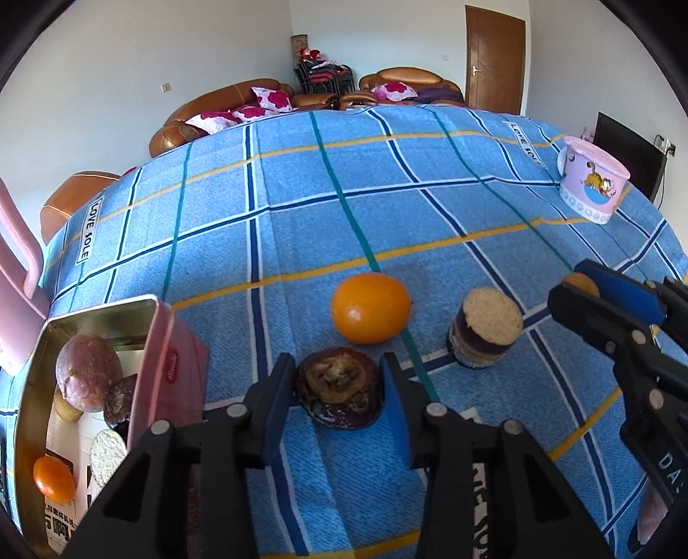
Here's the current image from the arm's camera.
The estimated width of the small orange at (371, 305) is 0.039 metres.
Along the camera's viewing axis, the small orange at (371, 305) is 0.119 metres out.
